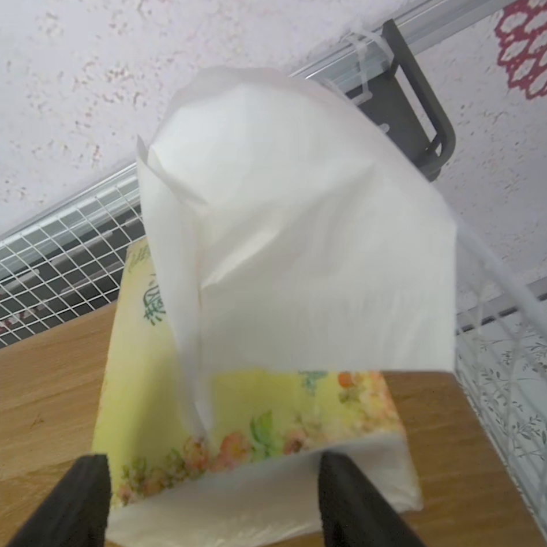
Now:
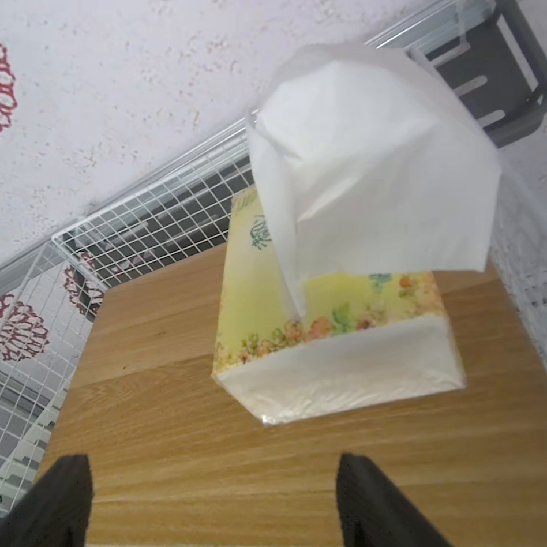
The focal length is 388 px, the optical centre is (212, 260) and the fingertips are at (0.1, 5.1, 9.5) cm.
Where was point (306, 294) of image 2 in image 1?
[214, 396]
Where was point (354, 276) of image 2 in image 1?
[277, 370]
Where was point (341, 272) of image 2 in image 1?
[260, 365]
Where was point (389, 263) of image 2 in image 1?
[325, 358]
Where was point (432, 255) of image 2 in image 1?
[383, 347]
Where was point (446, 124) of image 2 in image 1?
[384, 167]
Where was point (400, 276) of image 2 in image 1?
[339, 371]
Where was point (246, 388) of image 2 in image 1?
[132, 533]
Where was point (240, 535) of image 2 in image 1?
out of view
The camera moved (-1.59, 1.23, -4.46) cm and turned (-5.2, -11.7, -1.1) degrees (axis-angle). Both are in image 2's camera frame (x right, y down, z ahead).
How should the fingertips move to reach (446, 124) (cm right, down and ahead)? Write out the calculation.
Match in image 1: (384, 167)
Lens distortion: small
Without the rotation = (384, 167) rotated by (5.2, 11.7, 1.1) degrees = (499, 119)
Parallax in x = 499 - 446 = 53 px
Pixels from centre = 499 - 212 = 287 px
Depth = (focal length × move right - pixels from centre × move ahead) / parallax = (388 × (-1.59) - 287 × (-4.46)) / 53 = (-616.92 - (-1280.02)) / 53 = 663.1 / 53 = 12.5 cm
Right of the camera ≈ 7.6 cm
Down from the camera ≈ -4.1 cm
From the fingertips = (right, down, depth) - fingertips = (7.6, -4.1, 12.5) - (0.1, 5.1, 9.5) = (7.5, -9.2, 3.0) cm
Would closing now pinch that exact spot? no
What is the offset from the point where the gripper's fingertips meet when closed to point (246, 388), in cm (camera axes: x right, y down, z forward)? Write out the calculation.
Match in image 1: (132, 533)
Lens distortion: small
Without the rotation = (132, 533) rotated by (5.2, 11.7, 1.1) degrees = (210, 478)
Parallax in y = 478 - 388 = 90 px
Pixels from centre = 478 - 260 = 218 px
Depth = (focal length × move down - pixels from centre × move ahead) / parallax = (388 × 1.23 - 218 × (-4.46)) / 90 = (477.24 - (-972.28)) / 90 = 1449.52 / 90 = 16.1 cm
Right of the camera ≈ 1.4 cm
Down from the camera ≈ 5.0 cm
From the fingertips = (right, down, depth) - fingertips = (1.4, 5.0, 16.1) - (0.1, 5.1, 9.5) = (1.3, -0.1, 6.6) cm
Would closing now pinch that exact spot? no
